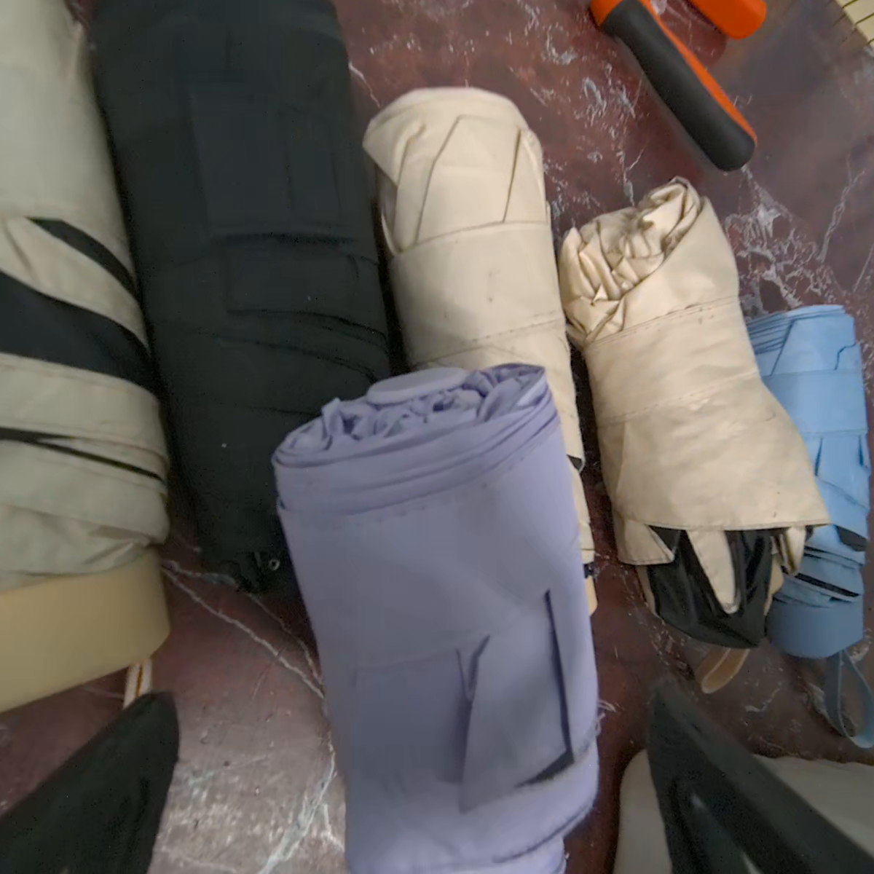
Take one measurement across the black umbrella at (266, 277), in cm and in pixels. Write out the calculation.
True size ≈ 6.1 cm
Edges: (141, 304), (377, 255)
Size in pixels = √((377 − 141)² + (304 − 255)²) = 241 px
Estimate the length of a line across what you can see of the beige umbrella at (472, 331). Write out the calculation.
True size ≈ 5.1 cm
Edges: (405, 344), (563, 314)
Size in pixels = √((563 − 405)² + (344 − 314)²) = 161 px
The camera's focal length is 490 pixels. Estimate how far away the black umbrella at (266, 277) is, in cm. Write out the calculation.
Distance from the camera = focal length × true size / size in pixels = 490 × 6.1 / 241 = 12.4 cm
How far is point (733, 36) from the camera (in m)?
0.286
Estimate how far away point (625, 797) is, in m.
0.193
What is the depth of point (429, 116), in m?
0.135
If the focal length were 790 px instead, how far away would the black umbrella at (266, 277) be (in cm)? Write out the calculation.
Distance from the camera = focal length × true size / size in pixels = 790 × 6.1 / 241 = 20.0 cm
